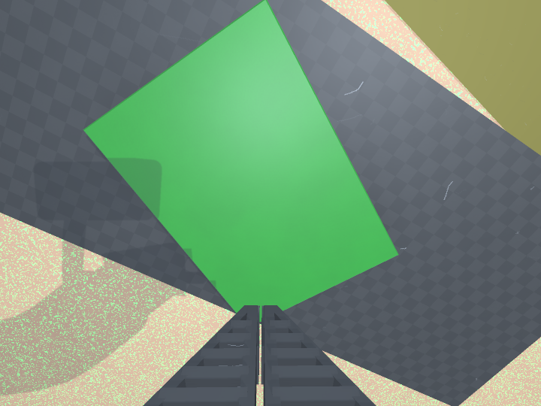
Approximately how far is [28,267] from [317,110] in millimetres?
282

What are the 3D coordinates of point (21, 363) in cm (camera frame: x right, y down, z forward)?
(-25.9, 16.7, 30.9)

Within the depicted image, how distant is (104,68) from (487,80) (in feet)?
4.291

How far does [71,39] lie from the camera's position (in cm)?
19.7

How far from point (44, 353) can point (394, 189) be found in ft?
1.233

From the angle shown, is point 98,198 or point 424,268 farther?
point 424,268

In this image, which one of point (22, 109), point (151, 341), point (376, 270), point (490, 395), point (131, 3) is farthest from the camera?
point (490, 395)

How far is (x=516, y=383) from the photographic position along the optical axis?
0.330 meters

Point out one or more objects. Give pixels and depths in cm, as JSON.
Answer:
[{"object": "box", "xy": [246, 168], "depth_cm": 20.3}]

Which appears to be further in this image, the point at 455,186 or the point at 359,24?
the point at 455,186

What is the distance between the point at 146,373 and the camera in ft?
1.040

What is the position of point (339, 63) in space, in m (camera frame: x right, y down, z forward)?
(0.047, -0.096, 0.204)

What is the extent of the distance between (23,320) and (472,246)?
42.3 centimetres

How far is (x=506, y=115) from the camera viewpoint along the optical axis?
44.46 inches

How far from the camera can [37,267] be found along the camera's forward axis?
0.265 meters

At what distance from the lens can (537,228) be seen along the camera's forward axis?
25.5 cm

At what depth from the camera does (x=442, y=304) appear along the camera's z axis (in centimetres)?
28.5

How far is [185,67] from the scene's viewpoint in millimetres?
179
